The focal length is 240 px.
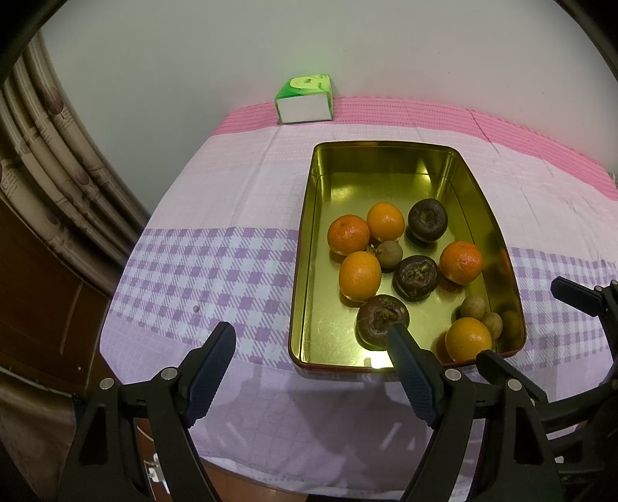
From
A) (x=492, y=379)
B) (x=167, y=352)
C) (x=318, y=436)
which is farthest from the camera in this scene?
(x=167, y=352)

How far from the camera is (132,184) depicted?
0.780 meters

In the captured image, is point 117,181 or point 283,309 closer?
point 283,309

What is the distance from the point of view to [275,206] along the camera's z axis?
0.273 m

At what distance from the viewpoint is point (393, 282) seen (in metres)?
0.205

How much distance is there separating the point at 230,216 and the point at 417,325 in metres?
0.239

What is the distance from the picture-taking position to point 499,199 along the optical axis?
0.776ft

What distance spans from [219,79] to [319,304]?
0.567m

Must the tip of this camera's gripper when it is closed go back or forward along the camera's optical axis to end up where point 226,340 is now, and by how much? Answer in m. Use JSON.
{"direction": "back", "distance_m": 0.030}

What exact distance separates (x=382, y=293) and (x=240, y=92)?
1.818ft

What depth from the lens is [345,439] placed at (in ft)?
0.470

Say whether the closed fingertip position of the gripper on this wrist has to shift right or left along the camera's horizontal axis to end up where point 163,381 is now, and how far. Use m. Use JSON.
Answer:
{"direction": "left", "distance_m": 0.051}

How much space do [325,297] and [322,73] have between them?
0.477m

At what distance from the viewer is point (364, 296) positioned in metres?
0.182

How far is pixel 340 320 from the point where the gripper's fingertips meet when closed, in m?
0.071

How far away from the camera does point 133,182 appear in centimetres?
76.6

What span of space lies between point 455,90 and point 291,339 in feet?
1.908

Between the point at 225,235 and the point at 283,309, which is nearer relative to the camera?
the point at 283,309

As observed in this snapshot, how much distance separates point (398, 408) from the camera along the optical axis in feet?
0.490

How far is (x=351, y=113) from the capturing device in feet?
1.275

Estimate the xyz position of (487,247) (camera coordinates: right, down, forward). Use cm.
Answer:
(17.0, -1.2, 18.0)

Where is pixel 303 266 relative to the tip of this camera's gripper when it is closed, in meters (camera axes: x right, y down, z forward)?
(-0.004, -0.030, 0.059)

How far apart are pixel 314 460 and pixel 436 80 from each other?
64.4 centimetres

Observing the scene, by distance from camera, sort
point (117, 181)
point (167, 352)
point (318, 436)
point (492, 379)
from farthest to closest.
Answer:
point (117, 181)
point (167, 352)
point (318, 436)
point (492, 379)

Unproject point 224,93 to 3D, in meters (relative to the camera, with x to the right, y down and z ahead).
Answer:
(-0.210, -0.414, 0.455)

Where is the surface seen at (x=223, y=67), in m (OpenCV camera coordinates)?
(-0.202, -0.451, 0.391)

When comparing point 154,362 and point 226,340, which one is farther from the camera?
point 154,362
